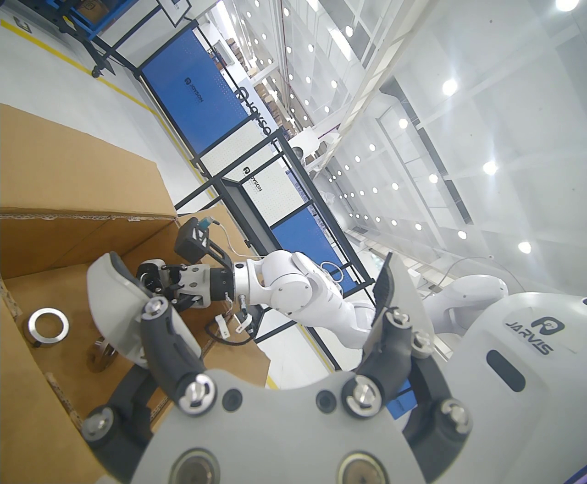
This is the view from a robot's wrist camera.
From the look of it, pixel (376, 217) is 616 centimetres from the camera.
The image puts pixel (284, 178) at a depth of 297 centimetres.
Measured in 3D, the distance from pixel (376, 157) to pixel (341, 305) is 622 centimetres.
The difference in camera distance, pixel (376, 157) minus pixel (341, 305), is 522 centimetres.
